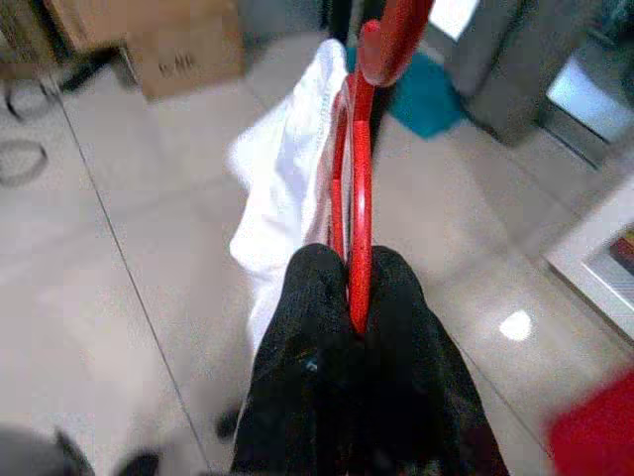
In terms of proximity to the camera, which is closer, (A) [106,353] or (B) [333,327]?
(B) [333,327]

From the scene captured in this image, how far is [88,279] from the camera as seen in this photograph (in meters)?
0.913

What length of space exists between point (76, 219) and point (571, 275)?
1172 mm

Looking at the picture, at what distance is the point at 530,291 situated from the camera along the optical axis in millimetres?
914

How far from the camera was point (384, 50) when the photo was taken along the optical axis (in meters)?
0.062

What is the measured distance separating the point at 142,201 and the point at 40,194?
270mm

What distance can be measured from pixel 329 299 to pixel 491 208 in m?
1.048

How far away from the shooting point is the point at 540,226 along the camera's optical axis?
3.278 ft

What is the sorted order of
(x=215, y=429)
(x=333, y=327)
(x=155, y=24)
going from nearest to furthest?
(x=333, y=327) → (x=215, y=429) → (x=155, y=24)

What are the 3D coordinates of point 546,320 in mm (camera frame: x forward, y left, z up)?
(884, -506, -193)

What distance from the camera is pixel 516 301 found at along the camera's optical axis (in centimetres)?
90.1

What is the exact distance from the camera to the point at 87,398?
0.787 metres

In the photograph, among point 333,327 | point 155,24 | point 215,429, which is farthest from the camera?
point 155,24

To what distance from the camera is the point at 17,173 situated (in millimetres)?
1066

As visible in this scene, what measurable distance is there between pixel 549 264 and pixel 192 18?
3.626ft

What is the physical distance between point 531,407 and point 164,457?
0.720 metres

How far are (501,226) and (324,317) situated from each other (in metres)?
1.034

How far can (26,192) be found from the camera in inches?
40.56

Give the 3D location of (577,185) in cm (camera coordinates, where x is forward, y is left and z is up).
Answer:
(107.0, -69.5, 12.7)

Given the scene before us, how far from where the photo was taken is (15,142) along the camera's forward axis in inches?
44.31

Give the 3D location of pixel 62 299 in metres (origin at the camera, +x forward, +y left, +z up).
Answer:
(0.887, 0.564, -0.147)

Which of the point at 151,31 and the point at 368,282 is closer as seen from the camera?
the point at 368,282
